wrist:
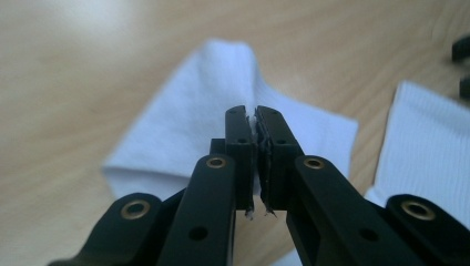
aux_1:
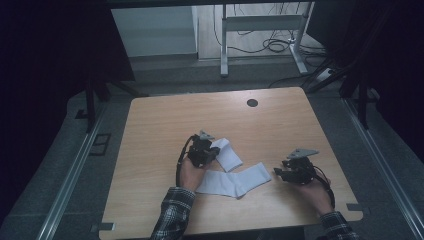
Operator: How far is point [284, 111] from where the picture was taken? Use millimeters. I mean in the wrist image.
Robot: 172 mm
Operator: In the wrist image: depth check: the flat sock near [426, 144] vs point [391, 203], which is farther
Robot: The flat sock near [426, 144]
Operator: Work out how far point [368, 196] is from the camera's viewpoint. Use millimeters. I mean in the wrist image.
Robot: 154 mm
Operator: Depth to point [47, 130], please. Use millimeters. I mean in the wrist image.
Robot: 143 mm
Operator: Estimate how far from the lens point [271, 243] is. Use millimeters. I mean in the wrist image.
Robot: 134 mm
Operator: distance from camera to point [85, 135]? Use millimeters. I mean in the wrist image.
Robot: 145 mm
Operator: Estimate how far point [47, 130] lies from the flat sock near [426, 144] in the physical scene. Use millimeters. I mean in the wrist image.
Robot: 255 mm
